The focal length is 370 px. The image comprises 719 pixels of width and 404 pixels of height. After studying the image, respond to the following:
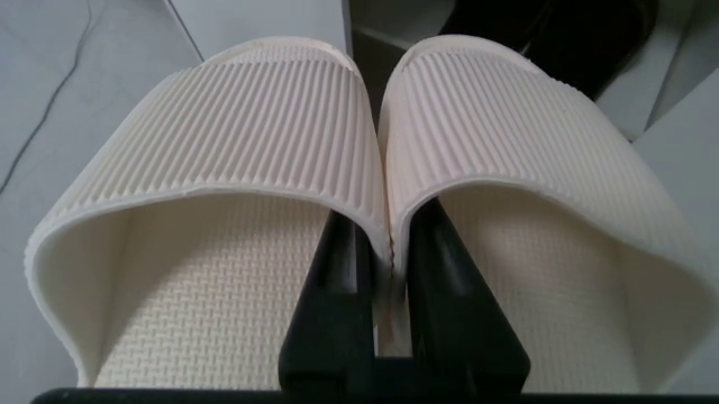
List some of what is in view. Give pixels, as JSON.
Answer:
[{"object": "cream slippers", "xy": [371, 145]}]

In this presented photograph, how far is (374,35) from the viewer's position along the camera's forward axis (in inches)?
17.37

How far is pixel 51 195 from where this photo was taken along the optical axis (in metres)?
0.84
